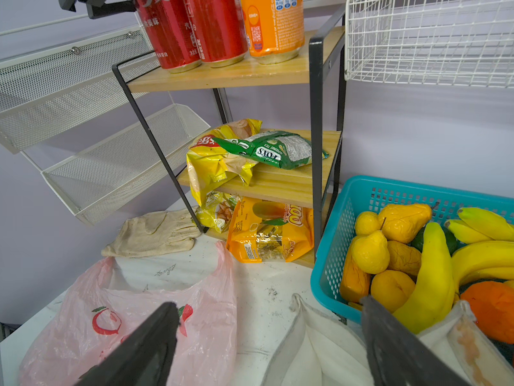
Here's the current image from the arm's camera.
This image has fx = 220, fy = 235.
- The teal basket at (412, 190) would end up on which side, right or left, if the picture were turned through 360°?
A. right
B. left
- A
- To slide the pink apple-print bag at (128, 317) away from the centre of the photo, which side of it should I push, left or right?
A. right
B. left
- A
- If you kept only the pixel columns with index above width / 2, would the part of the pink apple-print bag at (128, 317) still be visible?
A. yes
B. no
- B
